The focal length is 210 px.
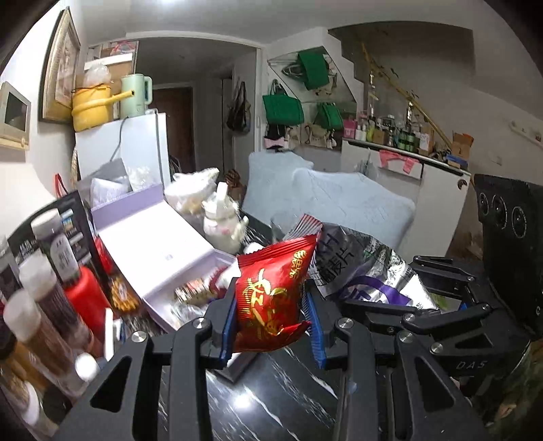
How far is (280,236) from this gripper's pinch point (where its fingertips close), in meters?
0.383

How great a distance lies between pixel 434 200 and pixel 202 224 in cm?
154.9

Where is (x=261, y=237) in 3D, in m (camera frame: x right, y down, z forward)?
(-0.028, 0.025, 0.672)

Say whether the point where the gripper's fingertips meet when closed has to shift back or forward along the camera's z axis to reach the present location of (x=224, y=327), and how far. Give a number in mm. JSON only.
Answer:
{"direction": "back", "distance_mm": 55}

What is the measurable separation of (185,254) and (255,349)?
0.405 m

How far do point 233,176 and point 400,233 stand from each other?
2.412m

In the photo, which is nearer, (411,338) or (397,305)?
(411,338)

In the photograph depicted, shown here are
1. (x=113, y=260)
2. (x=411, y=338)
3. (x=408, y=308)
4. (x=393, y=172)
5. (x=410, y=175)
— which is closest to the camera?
(x=411, y=338)

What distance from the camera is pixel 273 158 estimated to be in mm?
1072

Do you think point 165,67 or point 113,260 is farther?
point 165,67

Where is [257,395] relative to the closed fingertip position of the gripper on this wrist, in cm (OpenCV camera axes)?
(-2.1, 22.0, 11.4)

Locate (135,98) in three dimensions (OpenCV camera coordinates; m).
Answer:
(-0.681, -0.663, 0.732)

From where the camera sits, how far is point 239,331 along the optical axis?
0.302 feet

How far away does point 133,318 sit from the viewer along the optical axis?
0.345 metres

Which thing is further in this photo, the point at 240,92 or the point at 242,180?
the point at 242,180

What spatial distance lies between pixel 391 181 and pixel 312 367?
1.562 m

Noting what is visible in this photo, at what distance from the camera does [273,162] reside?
1.063 meters

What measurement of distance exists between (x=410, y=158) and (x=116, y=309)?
1.762 m

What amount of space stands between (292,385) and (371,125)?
190.5 centimetres

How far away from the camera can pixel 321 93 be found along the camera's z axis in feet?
7.293

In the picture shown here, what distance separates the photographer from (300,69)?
71.30 inches

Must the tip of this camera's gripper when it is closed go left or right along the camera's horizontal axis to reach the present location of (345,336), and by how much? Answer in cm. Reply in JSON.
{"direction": "right", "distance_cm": 2.9}

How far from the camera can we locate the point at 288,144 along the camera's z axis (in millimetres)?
2110

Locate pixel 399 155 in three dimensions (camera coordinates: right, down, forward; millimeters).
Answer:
(941, -537, 1238)

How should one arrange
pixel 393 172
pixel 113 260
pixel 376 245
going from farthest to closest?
pixel 393 172 > pixel 113 260 > pixel 376 245

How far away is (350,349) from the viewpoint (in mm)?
62

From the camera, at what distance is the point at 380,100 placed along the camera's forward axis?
1551 millimetres
